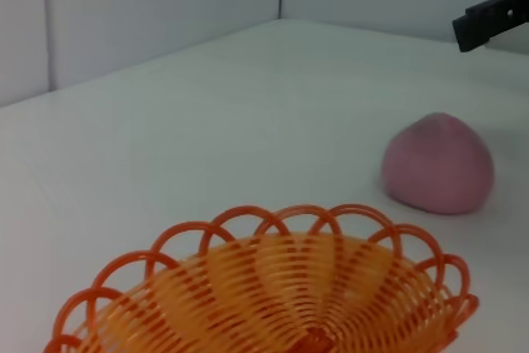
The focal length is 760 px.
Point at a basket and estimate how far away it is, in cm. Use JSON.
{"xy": [278, 326], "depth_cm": 30.2}
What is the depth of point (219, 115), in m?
0.564
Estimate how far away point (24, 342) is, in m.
0.306
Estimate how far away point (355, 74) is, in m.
0.682
